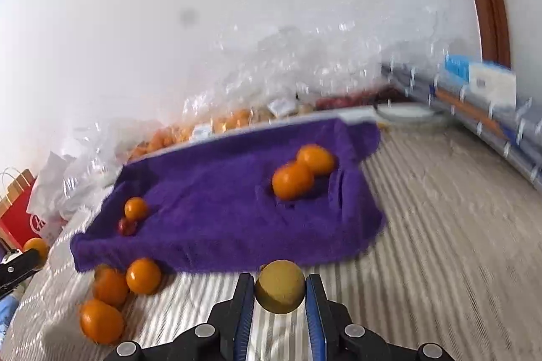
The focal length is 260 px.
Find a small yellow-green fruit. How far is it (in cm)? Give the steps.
Position in the image: (280, 286)
Edge pixels: (280, 260), (280, 314)
Size in the image = 314 − 260 = 54 px
True size ≈ 2.6 cm
Distance from the camera = focal length × true size ÷ size in the image = 260 × 2.6 ÷ 54 = 12.5 cm
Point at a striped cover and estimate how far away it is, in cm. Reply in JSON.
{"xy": [464, 249], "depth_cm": 16.4}
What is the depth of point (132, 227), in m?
0.293
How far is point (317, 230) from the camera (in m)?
0.176
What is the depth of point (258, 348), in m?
0.156
